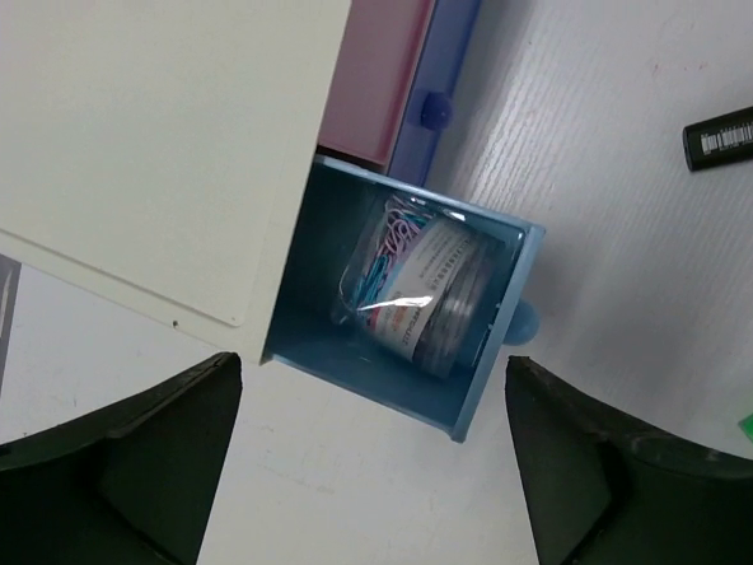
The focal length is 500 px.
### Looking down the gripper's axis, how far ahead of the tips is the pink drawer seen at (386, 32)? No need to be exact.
0.11 metres

